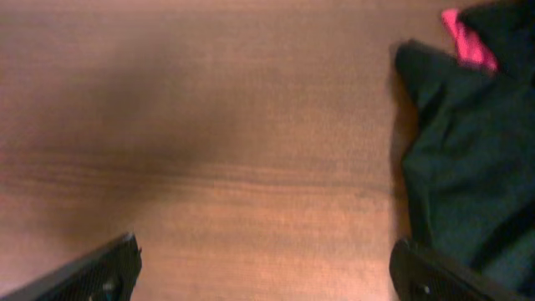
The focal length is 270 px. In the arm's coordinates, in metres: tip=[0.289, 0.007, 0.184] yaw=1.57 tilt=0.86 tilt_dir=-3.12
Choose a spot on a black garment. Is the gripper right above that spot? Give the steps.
Black garment: pixel (469, 161)
Going straight down, the gripper lands at: (271, 265)
Offset right in the picture ≈ 0.206 m
Offset up in the picture ≈ 0.098 m
Picture right, in the arm's axes = (cos(yaw), sin(yaw)) = (cos(1.57), sin(1.57)) = (0.001, 1.000)
Picture up, in the arm's axes = (-sin(yaw), cos(yaw)) = (-1.000, 0.001)
Move = offset right × picture right + offset up × picture up = 0.206 × (0.001, 1.000) + 0.098 × (-1.000, 0.001) = (-0.098, 0.206) m
Target = tip + move = (0.289, 0.007) + (-0.098, 0.206) = (0.191, 0.213) m
Distance to move = √((-0.098)² + 0.206²) = 0.228 m
Lined up (within 0.02 m)? 0.228 ≥ 0.02, so no
